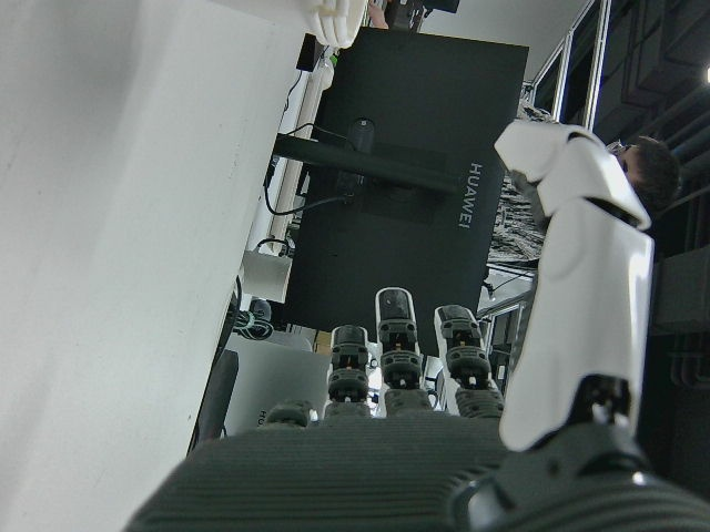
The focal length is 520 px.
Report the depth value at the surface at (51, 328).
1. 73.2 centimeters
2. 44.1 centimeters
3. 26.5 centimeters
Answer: 3. 26.5 centimeters
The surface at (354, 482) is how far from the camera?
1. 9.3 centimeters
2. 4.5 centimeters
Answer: 1. 9.3 centimeters
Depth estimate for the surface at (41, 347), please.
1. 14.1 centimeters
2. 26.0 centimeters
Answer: 2. 26.0 centimeters
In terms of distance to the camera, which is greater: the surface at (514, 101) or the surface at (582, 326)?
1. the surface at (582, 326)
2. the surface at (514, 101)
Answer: 2. the surface at (514, 101)
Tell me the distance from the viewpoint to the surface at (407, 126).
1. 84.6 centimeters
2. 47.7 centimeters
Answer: 1. 84.6 centimeters
